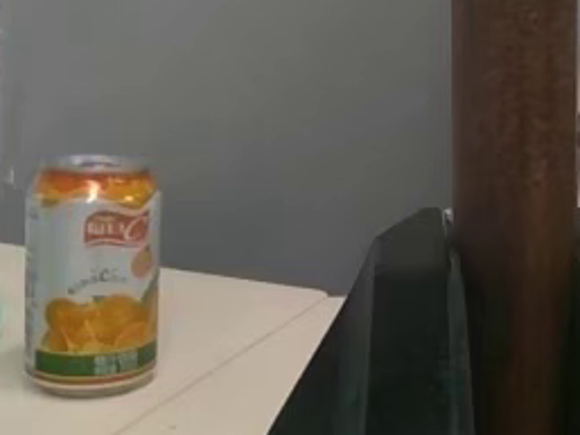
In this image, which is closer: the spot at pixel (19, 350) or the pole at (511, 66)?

pole at (511, 66)

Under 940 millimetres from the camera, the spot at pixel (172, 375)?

yep

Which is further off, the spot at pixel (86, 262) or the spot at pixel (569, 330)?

spot at pixel (86, 262)

